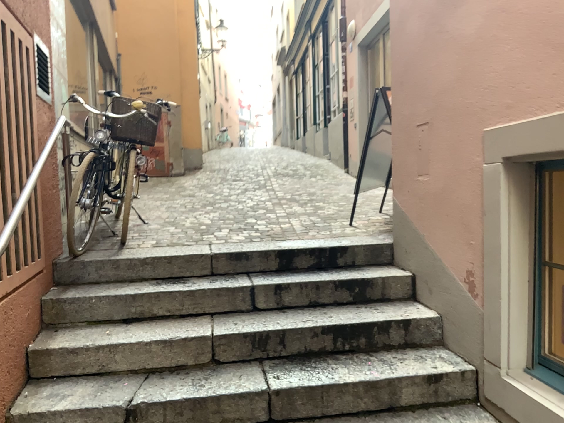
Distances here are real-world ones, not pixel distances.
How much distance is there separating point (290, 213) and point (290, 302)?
1.58m

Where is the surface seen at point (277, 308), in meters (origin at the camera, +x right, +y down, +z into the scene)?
(0.00, 0.56, 2.73)

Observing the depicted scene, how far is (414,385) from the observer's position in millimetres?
2223

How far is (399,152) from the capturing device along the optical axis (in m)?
3.09

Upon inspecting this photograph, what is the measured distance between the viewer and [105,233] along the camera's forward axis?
3.73 m

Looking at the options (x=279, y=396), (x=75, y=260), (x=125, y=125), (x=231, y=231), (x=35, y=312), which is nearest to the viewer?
(x=279, y=396)

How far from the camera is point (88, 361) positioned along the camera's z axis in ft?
7.46

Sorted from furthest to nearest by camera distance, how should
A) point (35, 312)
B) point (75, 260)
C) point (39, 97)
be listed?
1. point (75, 260)
2. point (39, 97)
3. point (35, 312)

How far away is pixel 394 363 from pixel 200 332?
986mm

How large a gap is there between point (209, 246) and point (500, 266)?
6.35 feet

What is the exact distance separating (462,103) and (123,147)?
87.8 inches

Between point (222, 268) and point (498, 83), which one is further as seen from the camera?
point (222, 268)

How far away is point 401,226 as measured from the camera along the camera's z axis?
3146mm

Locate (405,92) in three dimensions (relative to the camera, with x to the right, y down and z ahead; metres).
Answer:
(0.80, -0.74, 2.95)

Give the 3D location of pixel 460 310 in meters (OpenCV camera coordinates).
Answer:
(0.92, 0.50, 2.38)

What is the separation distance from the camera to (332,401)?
2.18 meters

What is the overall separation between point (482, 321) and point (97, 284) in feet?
7.10

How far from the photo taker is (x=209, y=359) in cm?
238

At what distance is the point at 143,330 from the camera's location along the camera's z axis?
2465 mm

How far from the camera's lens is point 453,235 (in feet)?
7.97

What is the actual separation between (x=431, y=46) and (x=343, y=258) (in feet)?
4.90

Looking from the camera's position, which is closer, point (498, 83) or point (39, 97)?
point (498, 83)

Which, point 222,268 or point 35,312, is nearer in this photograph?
point 35,312
